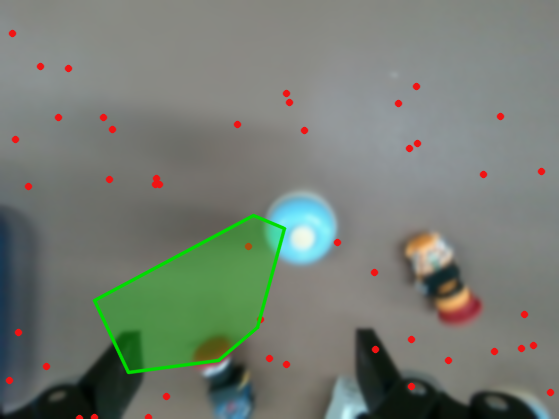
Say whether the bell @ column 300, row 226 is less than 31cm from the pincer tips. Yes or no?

Yes.

